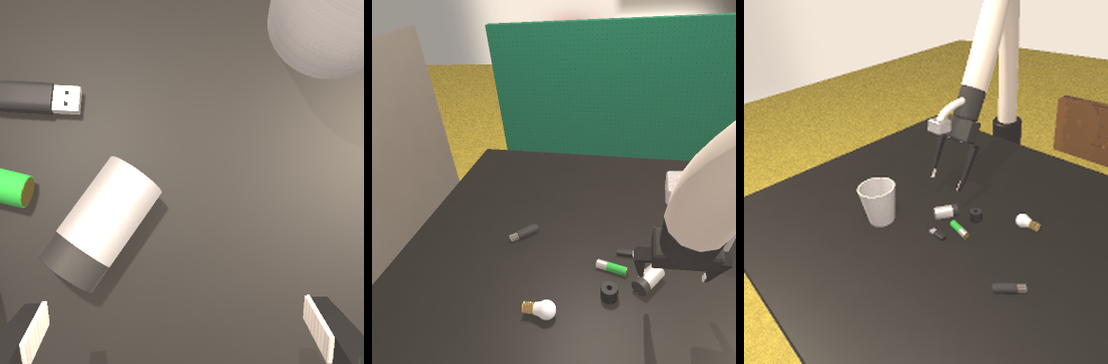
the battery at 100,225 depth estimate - 159 millimetres
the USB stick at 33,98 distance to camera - 186 millimetres
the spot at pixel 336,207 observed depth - 192 millimetres
